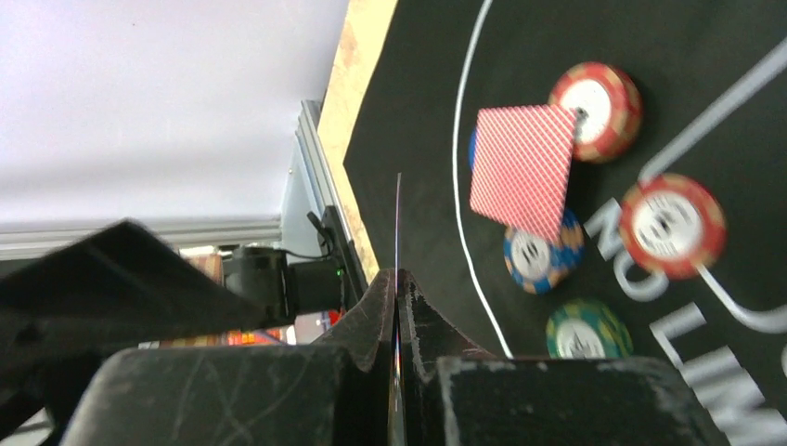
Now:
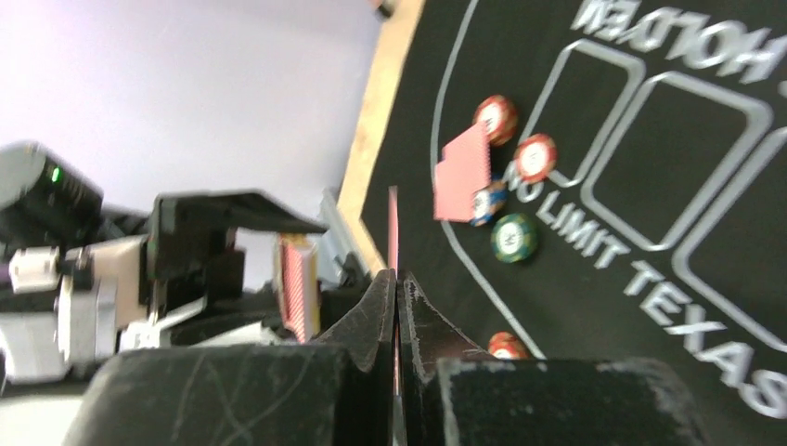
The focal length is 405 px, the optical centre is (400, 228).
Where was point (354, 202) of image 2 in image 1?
[338, 137]
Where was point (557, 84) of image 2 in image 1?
[786, 75]
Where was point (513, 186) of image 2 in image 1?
[602, 247]
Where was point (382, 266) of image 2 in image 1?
[371, 243]
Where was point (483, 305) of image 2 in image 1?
hidden
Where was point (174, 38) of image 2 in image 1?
out of view
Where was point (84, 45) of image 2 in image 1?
out of view
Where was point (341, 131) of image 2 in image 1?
[323, 23]
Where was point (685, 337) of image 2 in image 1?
out of view
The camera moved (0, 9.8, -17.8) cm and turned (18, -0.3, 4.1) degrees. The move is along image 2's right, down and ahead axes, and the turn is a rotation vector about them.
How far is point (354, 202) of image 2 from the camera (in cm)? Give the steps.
Match in image 1: (338, 137)
Lens distortion: small
Corrected for the turn = (338, 137) rotated by (-18, 0.3, -4.1) degrees = (340, 270)
Disparity in y = 270 - 202 = 68 px
Pixels from centre = 270 - 228 = 42 px
Depth = (focal length * move down - pixels from centre * move ahead) / disparity = (405 * 9.8 - 42 * (-17.8)) / 68 = (3969 - (-747.6)) / 68 = 4716.6 / 68 = 69.4 cm
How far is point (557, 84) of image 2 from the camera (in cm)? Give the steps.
Match in image 1: (786, 75)
Lens distortion: small
Corrected for the turn = (786, 75) rotated by (-18, 0.3, -4.1) degrees = (755, 184)
Disparity in x = 755 - 557 = 198 px
Pixels from centre = 755 - 400 = 355 px
Depth = (focal length * move right - pixels from centre * move ahead) / disparity = (405 * 0 - 355 * (-17.8)) / 198 = (0 - (-6319)) / 198 = 6319 / 198 = 31.9 cm
